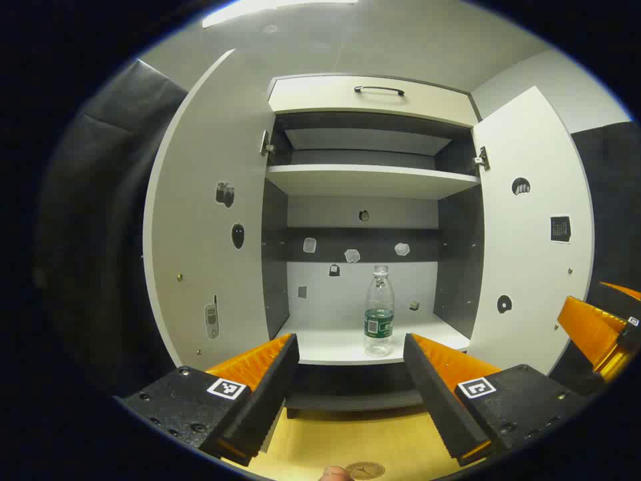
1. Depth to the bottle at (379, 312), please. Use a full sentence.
Along the camera's viewing axis, the bottle at (379, 312) is 386 mm out.
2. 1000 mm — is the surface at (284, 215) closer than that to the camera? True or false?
True.
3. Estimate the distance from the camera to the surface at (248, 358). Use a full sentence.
Looking through the camera, the surface at (248, 358) is about 108 mm away.
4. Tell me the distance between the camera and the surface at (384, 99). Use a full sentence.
The camera is separated from the surface at (384, 99) by 359 mm.
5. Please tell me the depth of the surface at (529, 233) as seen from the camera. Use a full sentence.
As far as I can tell, the surface at (529, 233) is 218 mm from the camera.
